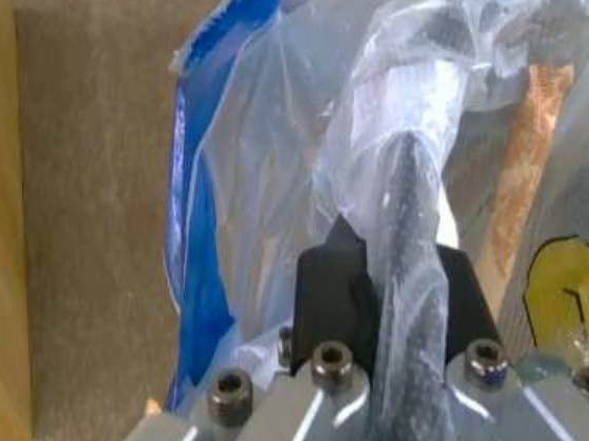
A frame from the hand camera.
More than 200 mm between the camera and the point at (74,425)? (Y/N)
Y
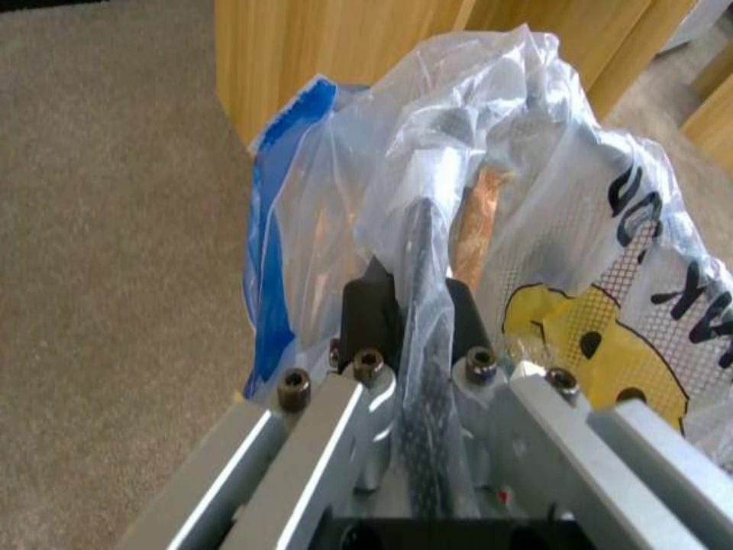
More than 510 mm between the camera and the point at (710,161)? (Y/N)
Y
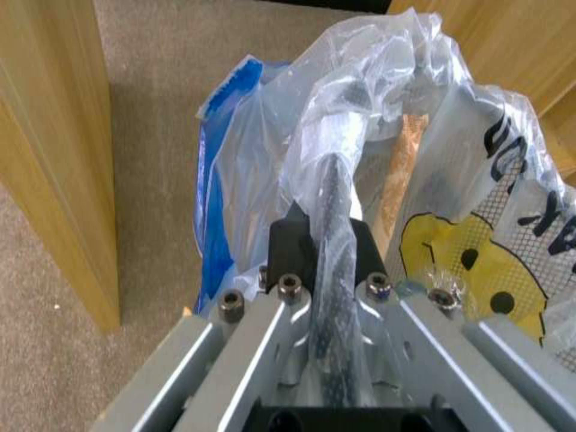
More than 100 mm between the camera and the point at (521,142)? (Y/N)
Y
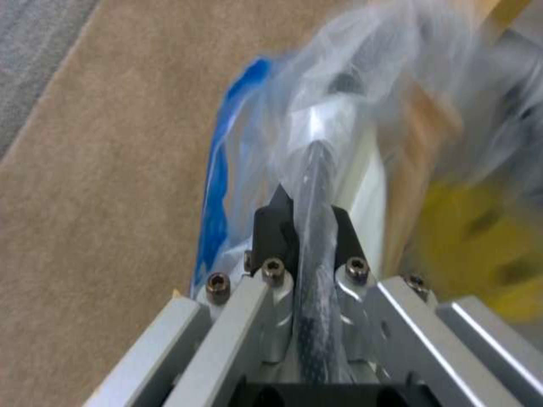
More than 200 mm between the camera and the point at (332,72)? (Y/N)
N
